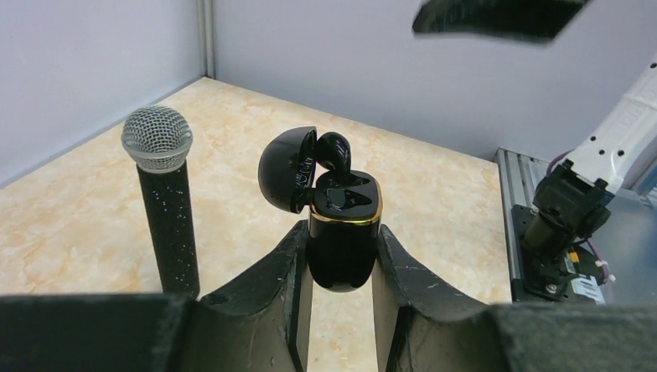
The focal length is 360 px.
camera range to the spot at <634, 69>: 64.4 cm.
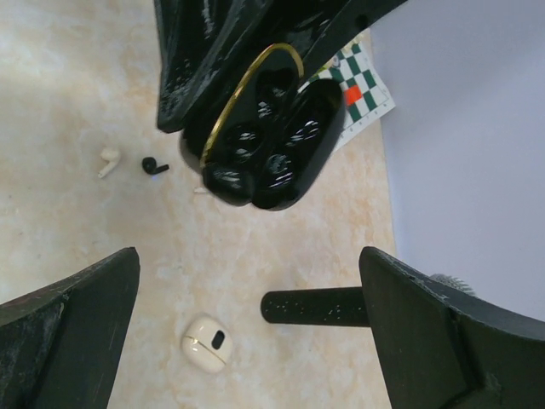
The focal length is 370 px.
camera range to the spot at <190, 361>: 35.2 cm.
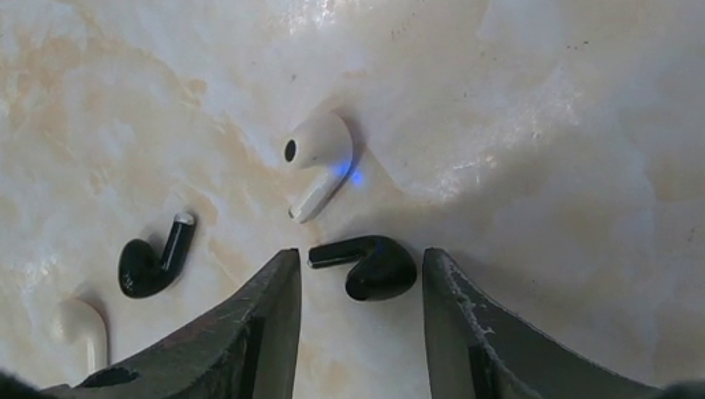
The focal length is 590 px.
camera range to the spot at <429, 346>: 13.3 cm.
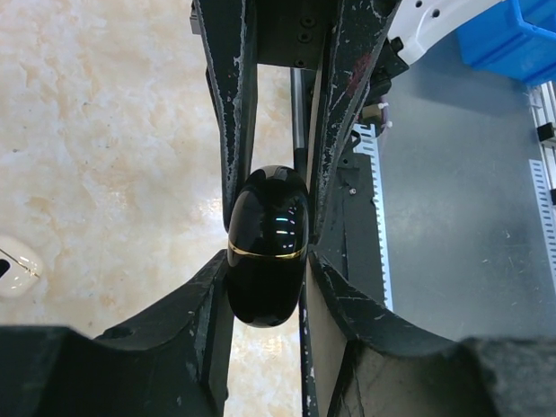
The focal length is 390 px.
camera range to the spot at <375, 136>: 56.5 cm.
